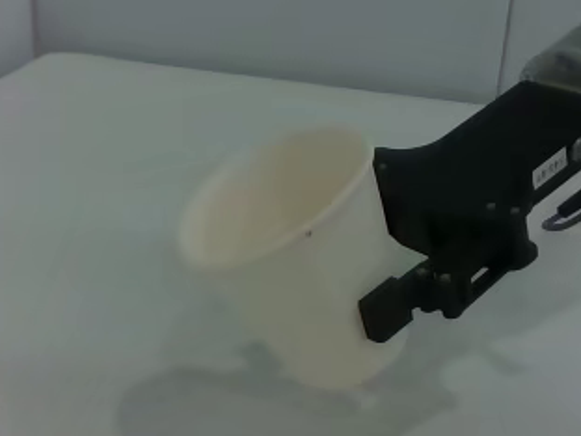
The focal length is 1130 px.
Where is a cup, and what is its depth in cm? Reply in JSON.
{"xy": [293, 248], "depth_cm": 38.6}
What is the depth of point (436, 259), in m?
0.41
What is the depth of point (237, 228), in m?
0.43
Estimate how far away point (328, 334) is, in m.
0.41
